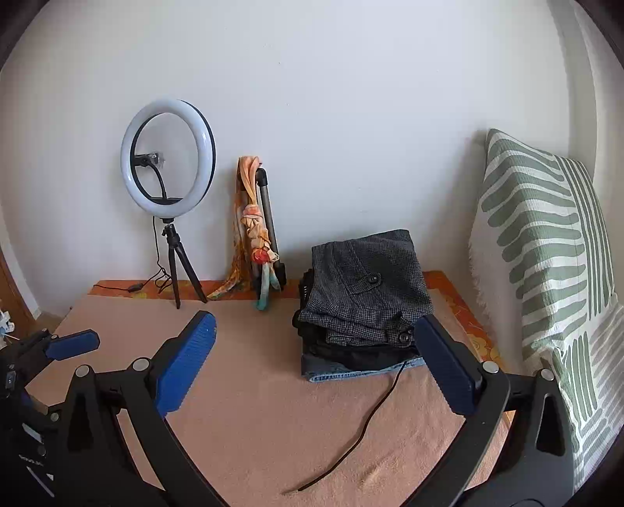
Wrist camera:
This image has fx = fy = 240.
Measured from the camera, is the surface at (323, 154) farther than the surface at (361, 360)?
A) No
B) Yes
B) Yes
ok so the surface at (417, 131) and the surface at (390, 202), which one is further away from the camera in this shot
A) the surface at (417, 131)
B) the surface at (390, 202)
B) the surface at (390, 202)
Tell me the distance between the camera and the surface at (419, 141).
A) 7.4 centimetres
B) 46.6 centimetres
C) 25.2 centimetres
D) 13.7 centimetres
B) 46.6 centimetres
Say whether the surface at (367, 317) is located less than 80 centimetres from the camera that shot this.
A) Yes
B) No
A) Yes
